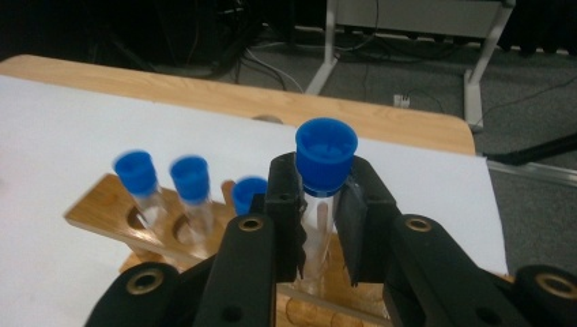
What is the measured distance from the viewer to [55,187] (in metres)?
0.295

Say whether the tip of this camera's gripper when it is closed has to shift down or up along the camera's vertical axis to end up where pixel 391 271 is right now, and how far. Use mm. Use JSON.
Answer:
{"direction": "down", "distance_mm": 21}

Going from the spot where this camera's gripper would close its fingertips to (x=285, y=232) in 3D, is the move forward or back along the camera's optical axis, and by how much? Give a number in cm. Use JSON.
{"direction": "back", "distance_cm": 3.6}

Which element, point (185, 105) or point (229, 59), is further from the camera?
point (229, 59)

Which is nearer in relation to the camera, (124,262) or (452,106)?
(124,262)

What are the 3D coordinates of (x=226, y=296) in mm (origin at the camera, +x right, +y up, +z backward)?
(-10, -22, -49)

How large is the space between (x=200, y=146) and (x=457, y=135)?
30.2 cm

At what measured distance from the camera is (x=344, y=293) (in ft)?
0.410

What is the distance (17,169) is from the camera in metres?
0.316

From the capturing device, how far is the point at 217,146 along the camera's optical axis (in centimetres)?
32.8

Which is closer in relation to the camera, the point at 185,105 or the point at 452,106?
the point at 185,105

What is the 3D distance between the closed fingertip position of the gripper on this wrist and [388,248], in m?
0.042

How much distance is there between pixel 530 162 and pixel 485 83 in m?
0.583

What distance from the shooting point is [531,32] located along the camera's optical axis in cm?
163.8

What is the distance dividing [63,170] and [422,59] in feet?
6.110

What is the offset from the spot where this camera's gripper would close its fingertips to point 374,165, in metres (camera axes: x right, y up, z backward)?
(0.078, 0.004, -0.184)

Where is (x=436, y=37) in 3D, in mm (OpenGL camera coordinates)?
(923, 783, -1831)

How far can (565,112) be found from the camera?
1.346 m

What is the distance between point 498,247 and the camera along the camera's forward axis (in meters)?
0.229

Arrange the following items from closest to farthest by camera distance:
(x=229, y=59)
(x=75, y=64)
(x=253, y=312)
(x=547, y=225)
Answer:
(x=253, y=312) < (x=75, y=64) < (x=547, y=225) < (x=229, y=59)

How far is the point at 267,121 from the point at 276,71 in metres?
1.451

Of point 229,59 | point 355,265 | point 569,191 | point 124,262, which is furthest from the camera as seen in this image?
point 229,59

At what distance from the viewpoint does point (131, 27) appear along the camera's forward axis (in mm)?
1444

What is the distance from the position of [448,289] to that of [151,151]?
329mm

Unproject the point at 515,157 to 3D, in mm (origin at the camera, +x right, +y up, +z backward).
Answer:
(846, 22, -1093)

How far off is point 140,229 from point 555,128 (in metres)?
1.681

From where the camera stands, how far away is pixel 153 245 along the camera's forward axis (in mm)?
149
